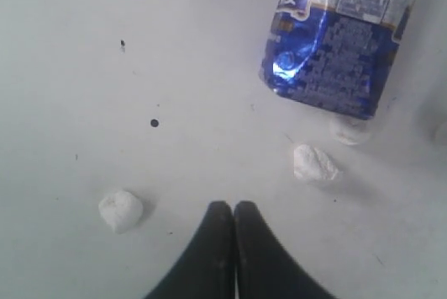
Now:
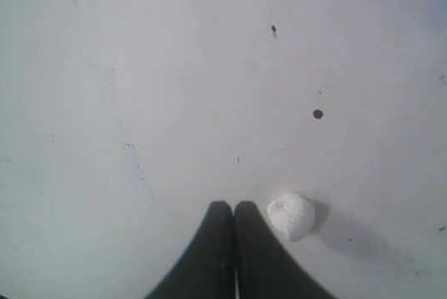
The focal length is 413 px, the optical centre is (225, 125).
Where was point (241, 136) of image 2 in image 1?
[82, 136]
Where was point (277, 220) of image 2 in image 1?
[107, 214]
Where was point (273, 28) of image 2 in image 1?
[122, 42]
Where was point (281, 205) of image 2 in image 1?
[112, 201]
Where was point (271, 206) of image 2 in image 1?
[103, 202]
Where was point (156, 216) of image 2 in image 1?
out of view
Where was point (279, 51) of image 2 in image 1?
[125, 64]
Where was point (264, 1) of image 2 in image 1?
[116, 18]
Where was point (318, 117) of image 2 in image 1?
[155, 126]
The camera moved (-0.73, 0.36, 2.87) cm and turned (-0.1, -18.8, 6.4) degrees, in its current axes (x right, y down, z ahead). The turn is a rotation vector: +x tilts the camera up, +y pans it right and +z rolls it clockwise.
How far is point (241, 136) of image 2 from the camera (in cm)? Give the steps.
Same point in image 1: (82, 136)
Lens distortion: small
Without the rotation = (82, 136) rotated by (0.1, 18.8, -6.4) degrees = (225, 142)
Disparity in x = 225 − 241 = -16 px
Pixels from centre = 225 − 225 = 0 px
Depth = (focal length × move right − pixels from centre × move ahead) / disparity = (413 × (-0.73) − 0 × 2.87) / (-16) = (-301.49 − 0) / (-16) = -301.49 / (-16) = 18.8 cm
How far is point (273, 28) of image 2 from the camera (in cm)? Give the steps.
Same point in image 1: (122, 42)
Lens distortion: small
Without the rotation = (122, 42) rotated by (0.1, 18.8, -6.4) degrees = (251, 48)
Disparity in x = 251 − 273 = -22 px
Pixels from centre = 251 − 225 = 26 px
Depth = (focal length × move right − pixels from centre × move ahead) / disparity = (413 × (-0.73) − 26 × 2.87) / (-22) = (-301.49 − 74.62) / (-22) = -376.11 / (-22) = 17.1 cm
